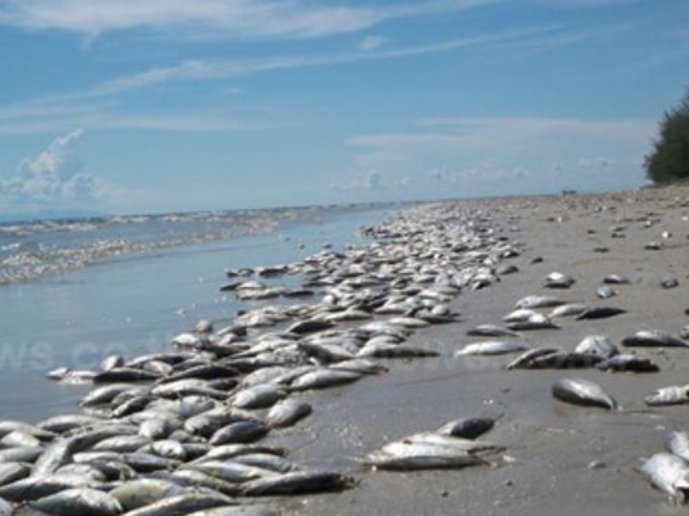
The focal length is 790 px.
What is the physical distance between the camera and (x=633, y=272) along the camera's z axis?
9.33m

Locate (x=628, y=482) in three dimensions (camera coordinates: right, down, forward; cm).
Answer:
(113, 89, 309)

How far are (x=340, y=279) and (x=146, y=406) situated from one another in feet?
23.1

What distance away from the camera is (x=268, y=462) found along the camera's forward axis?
3639 mm

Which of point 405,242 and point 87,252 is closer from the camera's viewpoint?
point 405,242

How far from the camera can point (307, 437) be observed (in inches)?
166

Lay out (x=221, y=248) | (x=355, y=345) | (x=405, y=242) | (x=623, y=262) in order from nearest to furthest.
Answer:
1. (x=355, y=345)
2. (x=623, y=262)
3. (x=405, y=242)
4. (x=221, y=248)

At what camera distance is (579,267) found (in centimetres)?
1032

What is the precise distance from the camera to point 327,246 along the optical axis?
20.7 meters

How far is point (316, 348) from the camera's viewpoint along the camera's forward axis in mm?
5942

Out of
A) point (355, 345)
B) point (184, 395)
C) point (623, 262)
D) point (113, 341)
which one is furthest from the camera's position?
point (623, 262)

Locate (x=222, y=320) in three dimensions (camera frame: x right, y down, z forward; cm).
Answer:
(-136, 70, 887)

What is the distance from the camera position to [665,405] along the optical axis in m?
4.02

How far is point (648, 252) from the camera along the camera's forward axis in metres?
11.3

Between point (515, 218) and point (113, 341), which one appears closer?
point (113, 341)

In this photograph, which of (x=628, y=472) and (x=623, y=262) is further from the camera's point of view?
(x=623, y=262)

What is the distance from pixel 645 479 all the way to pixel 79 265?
18.2 meters

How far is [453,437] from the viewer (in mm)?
3744

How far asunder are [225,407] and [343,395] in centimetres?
75

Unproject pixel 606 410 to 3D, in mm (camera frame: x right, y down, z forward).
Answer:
(1353, 790, 4032)

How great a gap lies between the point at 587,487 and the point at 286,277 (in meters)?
10.3

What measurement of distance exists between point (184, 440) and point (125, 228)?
46.2 meters

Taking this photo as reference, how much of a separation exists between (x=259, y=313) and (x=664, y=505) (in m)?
5.94
